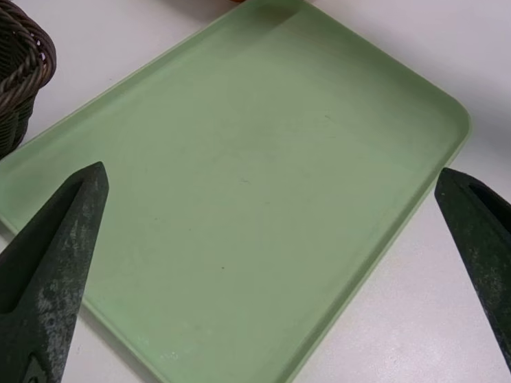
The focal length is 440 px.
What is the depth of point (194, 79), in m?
0.43
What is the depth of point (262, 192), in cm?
37.3
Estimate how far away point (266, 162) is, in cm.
38.9
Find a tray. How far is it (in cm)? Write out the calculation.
Pixel: (275, 141)
Edges: (102, 95), (361, 283)
Apparent size = sqrt((361 - 102)**2 + (283 - 95)**2) = 320 px
Actual size ~ 27.2 cm
Depth = focal length * actual size / apparent size = 440 * 27.2 / 320 = 37.4 cm
